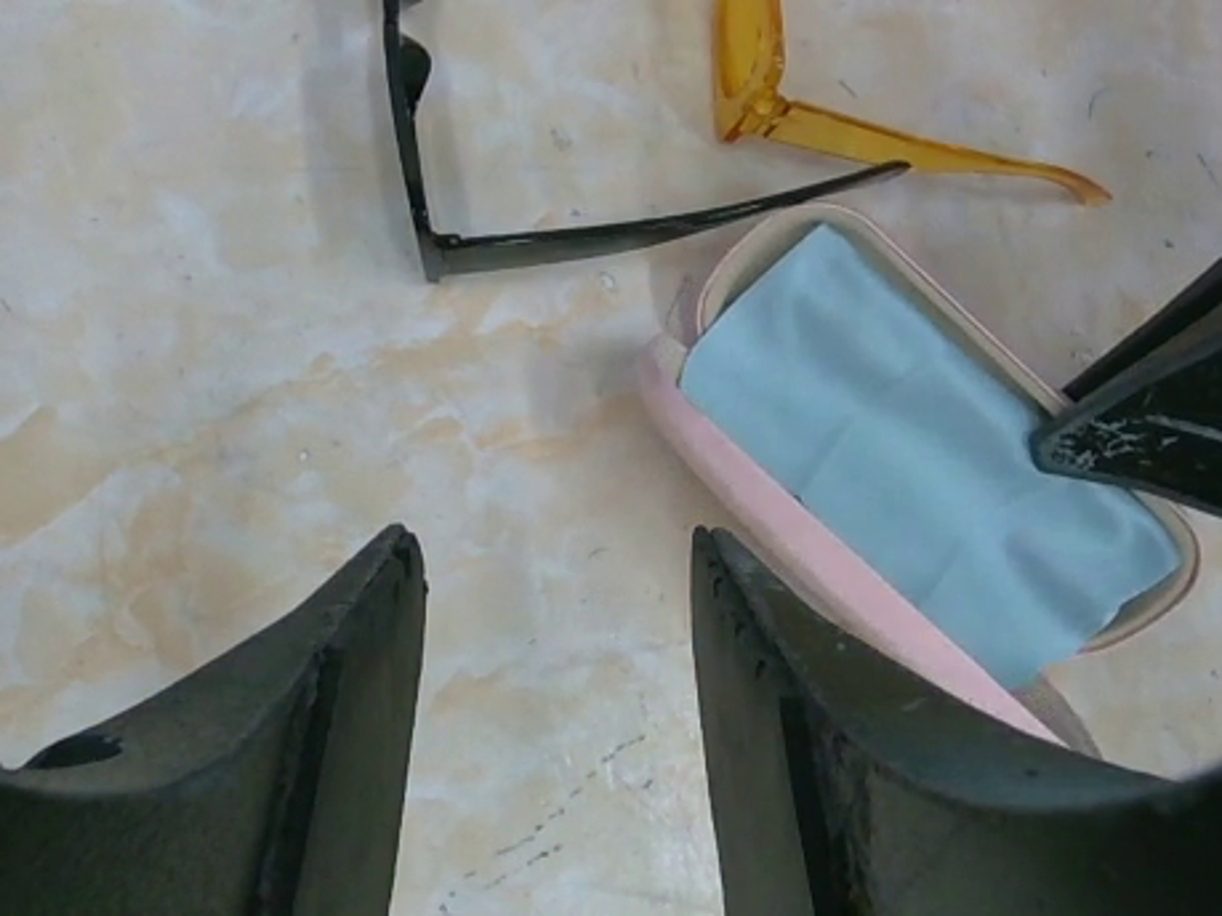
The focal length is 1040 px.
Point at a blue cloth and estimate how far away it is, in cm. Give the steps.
Location: (877, 419)
Opposite edges: (743, 295), (1103, 624)
Apparent size = √((1103 - 743)² + (624 - 295)²) = 488 px
Actual size ≈ 13.2 cm
Depth = focal length · actual size / apparent size = 1040 · 13.2 / 488 = 28.1 cm
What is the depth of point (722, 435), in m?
0.287
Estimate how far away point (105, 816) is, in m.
0.048
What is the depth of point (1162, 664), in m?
0.328
